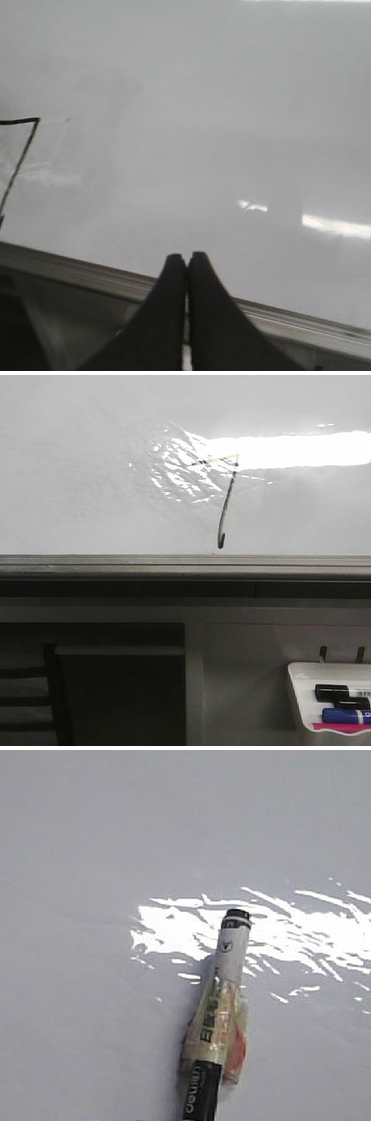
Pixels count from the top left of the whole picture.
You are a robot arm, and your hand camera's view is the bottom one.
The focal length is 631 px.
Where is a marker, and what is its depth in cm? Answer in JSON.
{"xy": [214, 1043], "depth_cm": 29.4}
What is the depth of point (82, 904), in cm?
34.6
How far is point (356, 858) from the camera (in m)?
0.376
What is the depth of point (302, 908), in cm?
36.0
